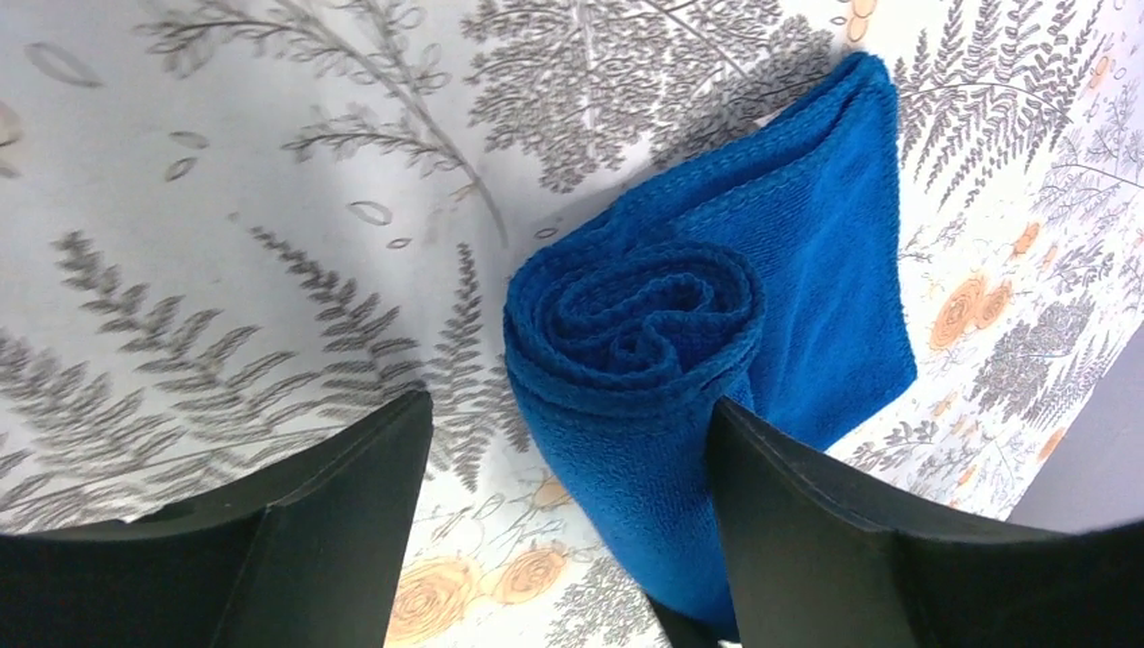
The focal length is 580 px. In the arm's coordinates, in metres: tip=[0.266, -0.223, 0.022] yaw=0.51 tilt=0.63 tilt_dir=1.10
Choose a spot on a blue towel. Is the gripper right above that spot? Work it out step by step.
Blue towel: pixel (717, 293)
Spot straight below the gripper: (564, 405)
Offset right in the image ≈ 0.041 m
Offset up in the image ≈ 0.025 m
Image right, in the arm's axes = (cos(yaw), sin(yaw)) = (cos(0.51), sin(0.51)) = (0.873, 0.488)
Image up, in the arm's axes = (-sin(yaw), cos(yaw)) = (-0.488, 0.873)
Move = offset right × image right + offset up × image up = 0.041 × (0.873, 0.488) + 0.025 × (-0.488, 0.873) = (0.024, 0.042) m
New position = tip + move = (0.266, -0.223) + (0.024, 0.042) = (0.290, -0.181) m
Length of the move = √(0.024² + 0.042²) = 0.048 m
Lined up (within 0.02 m)? 0.048 ≥ 0.02, so no
